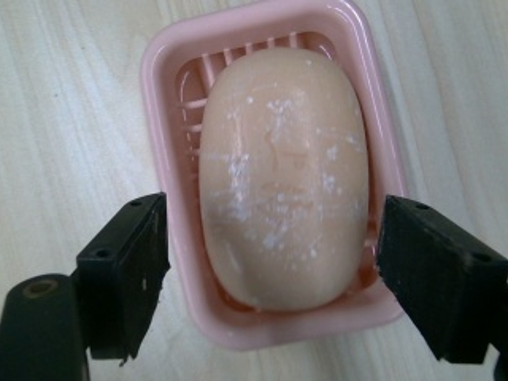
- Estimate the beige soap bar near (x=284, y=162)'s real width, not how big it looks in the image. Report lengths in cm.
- Looks like 5.5 centimetres.
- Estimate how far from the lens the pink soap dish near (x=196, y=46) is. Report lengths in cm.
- Roughly 12.3 centimetres.
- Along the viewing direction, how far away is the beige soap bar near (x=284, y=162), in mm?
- 108 millimetres.
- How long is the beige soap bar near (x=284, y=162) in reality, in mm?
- 87 millimetres, roughly.
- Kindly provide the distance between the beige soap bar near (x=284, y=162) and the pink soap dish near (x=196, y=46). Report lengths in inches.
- Close to 2.1 inches.
